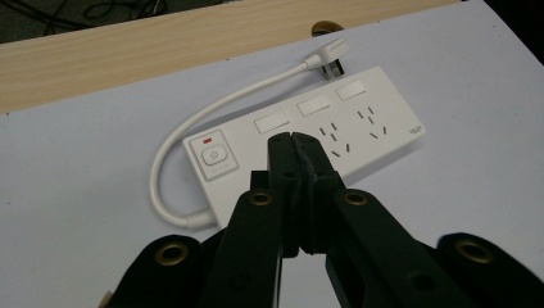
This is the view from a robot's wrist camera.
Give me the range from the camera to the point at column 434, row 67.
33.8 cm.
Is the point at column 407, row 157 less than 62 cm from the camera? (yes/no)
Yes.
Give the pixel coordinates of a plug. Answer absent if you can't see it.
column 330, row 57
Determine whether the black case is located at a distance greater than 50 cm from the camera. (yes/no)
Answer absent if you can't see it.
absent
